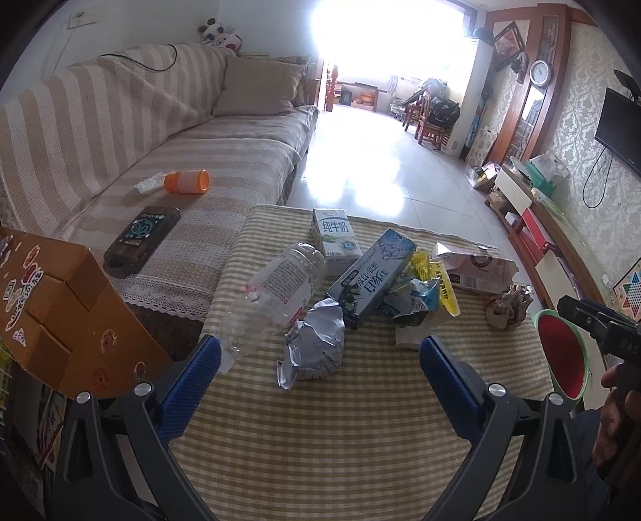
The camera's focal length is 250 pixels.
Find a yellow wrapper and give the pixel. Answer "none" if you can't see it.
Answer:
[438, 281]
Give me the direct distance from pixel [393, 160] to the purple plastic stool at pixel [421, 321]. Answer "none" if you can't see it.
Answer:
none
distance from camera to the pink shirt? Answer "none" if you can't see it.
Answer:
none
At which pixel can you see the orange-capped cup, and how far away, in cm? Answer "none" if you can't see it.
Answer:
[187, 181], 50.2 cm
Where in the image can you see a checked tablecloth? Answer "none" if you can't see it.
Answer:
[360, 420]
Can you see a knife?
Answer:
No
